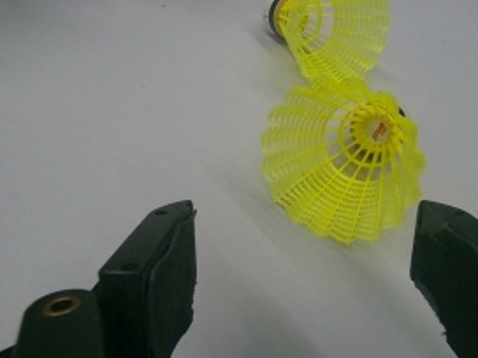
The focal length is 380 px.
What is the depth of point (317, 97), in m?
0.148
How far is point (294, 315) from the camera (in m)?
0.136
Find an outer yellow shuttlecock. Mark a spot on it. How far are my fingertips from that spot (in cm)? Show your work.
Where the fingertips would meet: pixel (303, 223), depth: about 11.2 cm
Outer yellow shuttlecock: pixel (343, 169), depth: about 18.0 cm
Forward = object depth - fingertip depth = 18.0 - 11.2 = 6.8 cm
Right of the fingertips: about 2.4 cm
Down from the fingertips: about -2.2 cm
Straight-line distance = sqrt(forward^2 + right^2 + down^2) = sqrt(6.8^2 + 2.4^2 + (-2.2)^2) = 7.5 cm
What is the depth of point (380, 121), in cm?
18.3
